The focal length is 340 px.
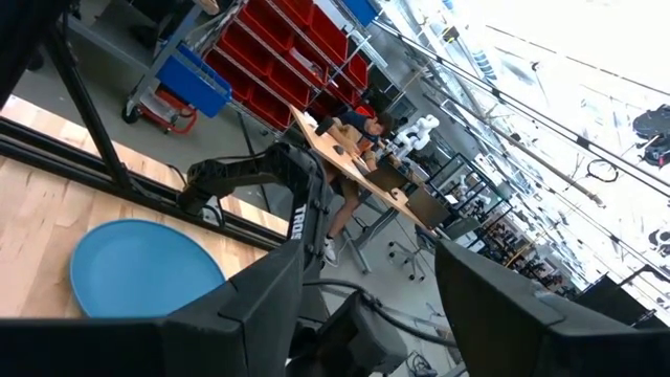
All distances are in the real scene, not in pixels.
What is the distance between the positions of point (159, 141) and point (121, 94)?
1.619 ft

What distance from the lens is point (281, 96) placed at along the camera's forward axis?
12.042 ft

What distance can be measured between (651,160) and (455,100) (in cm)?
257.4

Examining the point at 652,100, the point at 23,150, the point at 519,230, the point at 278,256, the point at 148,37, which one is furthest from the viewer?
the point at 519,230

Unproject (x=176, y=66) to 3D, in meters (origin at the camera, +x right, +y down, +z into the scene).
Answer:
(-1.084, -0.831, 2.281)

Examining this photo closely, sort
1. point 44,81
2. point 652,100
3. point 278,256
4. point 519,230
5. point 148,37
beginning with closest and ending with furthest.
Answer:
point 278,256
point 44,81
point 148,37
point 652,100
point 519,230

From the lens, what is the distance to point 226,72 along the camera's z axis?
3399 mm

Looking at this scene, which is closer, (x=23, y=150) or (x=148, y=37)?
(x=23, y=150)

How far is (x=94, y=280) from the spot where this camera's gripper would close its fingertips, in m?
0.543

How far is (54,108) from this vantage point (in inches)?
74.22

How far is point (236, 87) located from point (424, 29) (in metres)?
3.241

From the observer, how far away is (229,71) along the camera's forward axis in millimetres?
3414

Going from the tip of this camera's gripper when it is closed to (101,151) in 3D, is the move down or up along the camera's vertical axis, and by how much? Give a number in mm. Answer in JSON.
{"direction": "up", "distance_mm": 86}

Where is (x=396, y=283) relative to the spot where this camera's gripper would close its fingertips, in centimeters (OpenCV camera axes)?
(65.3, 102.7, 367.3)

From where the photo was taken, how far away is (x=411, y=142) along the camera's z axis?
3.698 metres

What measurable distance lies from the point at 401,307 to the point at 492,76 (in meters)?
3.665

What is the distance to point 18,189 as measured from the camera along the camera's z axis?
1.713ft

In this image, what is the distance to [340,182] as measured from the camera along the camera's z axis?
300.8 cm

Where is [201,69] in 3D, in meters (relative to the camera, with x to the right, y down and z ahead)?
(-0.997, -0.883, 2.492)

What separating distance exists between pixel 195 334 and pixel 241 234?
84.1 cm

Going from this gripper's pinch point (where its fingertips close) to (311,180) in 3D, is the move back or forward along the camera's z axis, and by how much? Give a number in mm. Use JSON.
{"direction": "forward", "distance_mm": 368}

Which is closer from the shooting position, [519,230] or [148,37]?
[148,37]

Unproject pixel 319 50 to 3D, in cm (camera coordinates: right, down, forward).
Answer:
(-18.0, -147.9, 361.4)

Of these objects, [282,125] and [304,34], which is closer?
[304,34]

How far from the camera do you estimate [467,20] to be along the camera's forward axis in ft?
16.501

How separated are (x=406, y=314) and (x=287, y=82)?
2735 millimetres

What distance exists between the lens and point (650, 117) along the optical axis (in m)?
3.291
